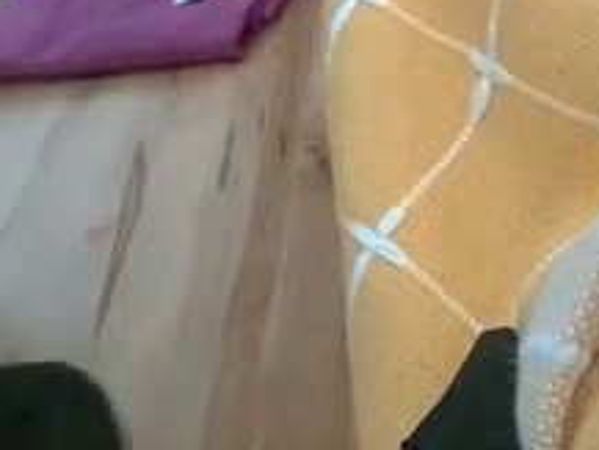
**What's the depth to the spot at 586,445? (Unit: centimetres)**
7.2

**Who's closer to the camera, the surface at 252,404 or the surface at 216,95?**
surface at 252,404

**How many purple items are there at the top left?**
There is one purple item.

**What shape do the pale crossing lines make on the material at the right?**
They make a diamond-shaped grid.

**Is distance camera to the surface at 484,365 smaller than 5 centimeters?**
No

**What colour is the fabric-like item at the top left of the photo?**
It is purple.

